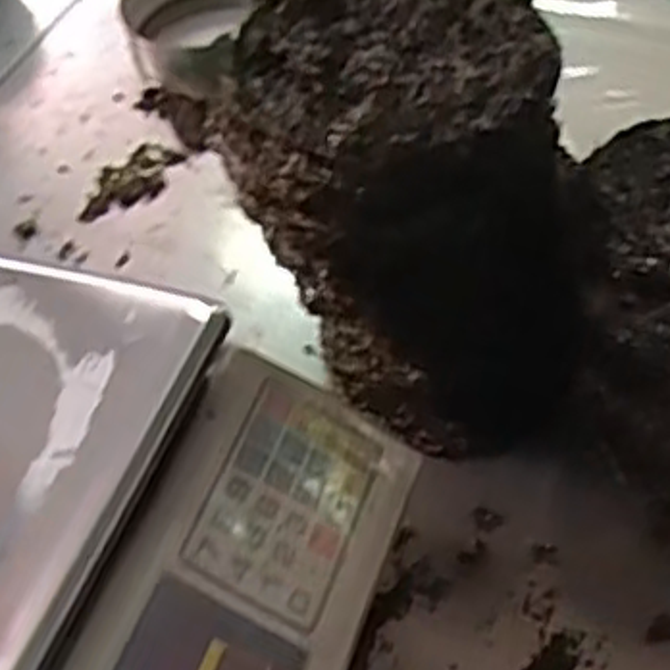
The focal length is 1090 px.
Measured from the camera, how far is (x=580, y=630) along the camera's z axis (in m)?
0.733

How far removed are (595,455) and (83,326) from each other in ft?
1.286

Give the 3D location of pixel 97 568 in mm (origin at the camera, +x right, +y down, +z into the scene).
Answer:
(-103, 102, 481)

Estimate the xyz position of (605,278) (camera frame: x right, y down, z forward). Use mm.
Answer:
(162, -34, 643)

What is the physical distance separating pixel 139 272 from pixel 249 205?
1.179ft

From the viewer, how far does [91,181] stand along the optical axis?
1.101m

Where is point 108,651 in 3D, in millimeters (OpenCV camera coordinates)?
(-98, 138, 481)

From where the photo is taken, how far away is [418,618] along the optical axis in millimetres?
753

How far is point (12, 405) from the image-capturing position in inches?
20.73

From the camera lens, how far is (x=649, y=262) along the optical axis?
24.20 inches

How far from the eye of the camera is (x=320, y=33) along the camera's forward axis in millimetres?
676

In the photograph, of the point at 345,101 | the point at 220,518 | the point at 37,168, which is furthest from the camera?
the point at 37,168

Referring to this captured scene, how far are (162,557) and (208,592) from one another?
0.027 meters

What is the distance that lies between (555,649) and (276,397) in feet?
0.974

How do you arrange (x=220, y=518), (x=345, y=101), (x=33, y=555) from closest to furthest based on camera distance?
(x=33, y=555) < (x=220, y=518) < (x=345, y=101)

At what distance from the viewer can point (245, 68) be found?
67.3cm

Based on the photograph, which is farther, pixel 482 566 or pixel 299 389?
pixel 482 566

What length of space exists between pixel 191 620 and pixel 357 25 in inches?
15.04

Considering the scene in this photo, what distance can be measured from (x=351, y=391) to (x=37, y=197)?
0.420m

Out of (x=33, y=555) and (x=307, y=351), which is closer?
(x=33, y=555)

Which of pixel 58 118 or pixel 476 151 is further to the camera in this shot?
pixel 58 118

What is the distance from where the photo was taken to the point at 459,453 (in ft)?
2.787

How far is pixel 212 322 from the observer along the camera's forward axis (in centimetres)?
55.2
